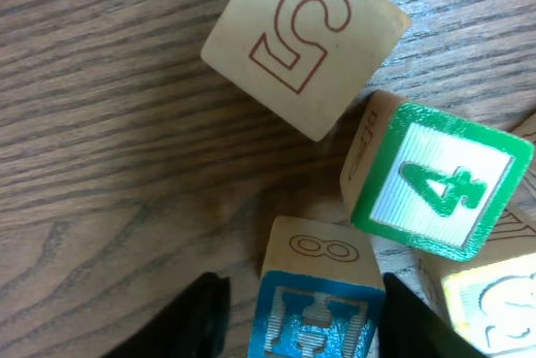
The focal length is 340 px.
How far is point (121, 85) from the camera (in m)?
0.099
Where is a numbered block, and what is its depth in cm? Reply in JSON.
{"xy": [302, 39], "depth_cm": 6.3}
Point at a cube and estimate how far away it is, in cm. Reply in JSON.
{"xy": [323, 292], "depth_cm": 7.7}
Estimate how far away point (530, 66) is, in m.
0.089
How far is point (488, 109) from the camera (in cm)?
9.3
